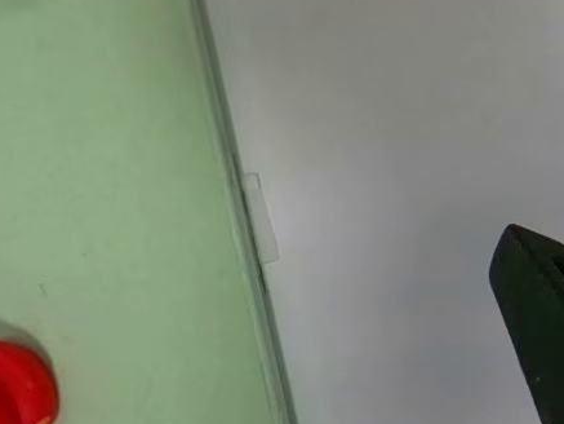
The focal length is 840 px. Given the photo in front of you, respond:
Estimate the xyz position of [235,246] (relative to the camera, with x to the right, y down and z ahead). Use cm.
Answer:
(-1.6, 1.2, 29.0)

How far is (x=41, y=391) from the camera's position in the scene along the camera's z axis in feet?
1.081

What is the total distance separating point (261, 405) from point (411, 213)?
8.6 cm

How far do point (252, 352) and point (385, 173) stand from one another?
3.03 inches

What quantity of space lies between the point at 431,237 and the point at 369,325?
0.112ft

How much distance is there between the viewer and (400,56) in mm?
260

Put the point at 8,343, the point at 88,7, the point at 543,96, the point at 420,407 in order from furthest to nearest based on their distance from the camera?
the point at 8,343 → the point at 88,7 → the point at 420,407 → the point at 543,96

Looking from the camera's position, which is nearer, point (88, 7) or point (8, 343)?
point (88, 7)

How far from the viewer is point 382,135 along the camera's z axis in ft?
0.869

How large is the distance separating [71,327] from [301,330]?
104 millimetres

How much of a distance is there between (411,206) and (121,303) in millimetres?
119

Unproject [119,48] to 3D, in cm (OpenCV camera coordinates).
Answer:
(-5.9, -5.9, 30.5)

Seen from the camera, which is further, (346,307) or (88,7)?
(88,7)

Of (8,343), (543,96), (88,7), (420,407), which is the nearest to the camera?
(543,96)

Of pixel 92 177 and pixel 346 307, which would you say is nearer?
pixel 346 307

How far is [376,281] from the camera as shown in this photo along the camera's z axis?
271 mm

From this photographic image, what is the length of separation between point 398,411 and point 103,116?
0.483 ft

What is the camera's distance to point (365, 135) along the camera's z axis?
26.7 centimetres

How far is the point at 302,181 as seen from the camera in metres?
0.279

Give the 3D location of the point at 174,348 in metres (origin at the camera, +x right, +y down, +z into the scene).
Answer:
(-0.040, 0.051, 0.309)

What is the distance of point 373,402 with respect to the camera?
0.276 m

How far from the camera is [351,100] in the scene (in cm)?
26.8

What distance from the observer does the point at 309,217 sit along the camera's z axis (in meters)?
0.279
